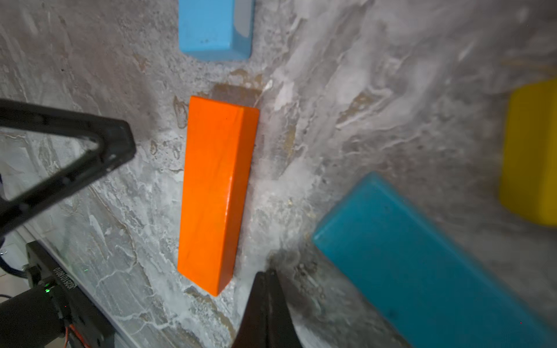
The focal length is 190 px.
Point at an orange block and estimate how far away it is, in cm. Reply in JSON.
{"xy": [221, 123], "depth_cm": 7.9}
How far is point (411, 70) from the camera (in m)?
0.061
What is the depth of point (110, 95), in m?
0.134
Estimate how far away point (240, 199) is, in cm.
9.0
